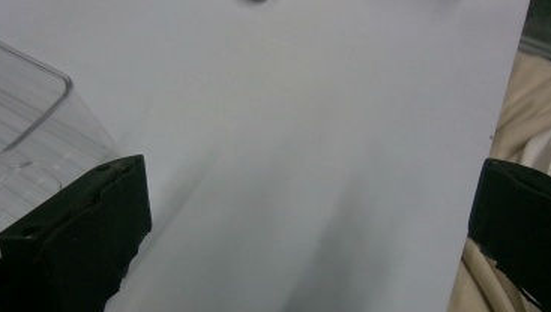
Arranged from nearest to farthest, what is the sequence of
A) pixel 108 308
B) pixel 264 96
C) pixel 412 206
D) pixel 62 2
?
pixel 108 308 < pixel 412 206 < pixel 264 96 < pixel 62 2

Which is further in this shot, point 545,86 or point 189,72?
point 545,86

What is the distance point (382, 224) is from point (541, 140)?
17.6 centimetres

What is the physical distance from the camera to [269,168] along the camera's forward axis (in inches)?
8.18

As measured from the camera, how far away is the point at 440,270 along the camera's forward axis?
6.98 inches

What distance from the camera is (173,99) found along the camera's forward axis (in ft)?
0.768

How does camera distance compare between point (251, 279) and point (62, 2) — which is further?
point (62, 2)

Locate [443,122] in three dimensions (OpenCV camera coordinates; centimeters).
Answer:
(11.8, -2.4, 22.6)

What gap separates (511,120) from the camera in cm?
28.7

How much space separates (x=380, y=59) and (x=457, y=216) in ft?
0.431

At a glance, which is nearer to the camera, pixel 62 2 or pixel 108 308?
pixel 108 308

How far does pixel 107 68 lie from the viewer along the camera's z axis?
0.815ft

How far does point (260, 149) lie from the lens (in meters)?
0.215

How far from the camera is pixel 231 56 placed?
256 mm

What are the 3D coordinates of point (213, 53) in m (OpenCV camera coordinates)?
(-0.049, -0.081, 0.257)

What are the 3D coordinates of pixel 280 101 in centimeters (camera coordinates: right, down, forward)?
(0.3, -3.9, 23.4)

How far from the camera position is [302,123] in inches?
8.85

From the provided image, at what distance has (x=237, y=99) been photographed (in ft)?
0.770

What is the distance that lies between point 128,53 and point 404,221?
0.235m

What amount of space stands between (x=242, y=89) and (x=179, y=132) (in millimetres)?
56

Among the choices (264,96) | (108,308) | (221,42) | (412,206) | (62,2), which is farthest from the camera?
(62,2)

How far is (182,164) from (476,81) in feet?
0.732

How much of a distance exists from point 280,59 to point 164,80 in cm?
8.9
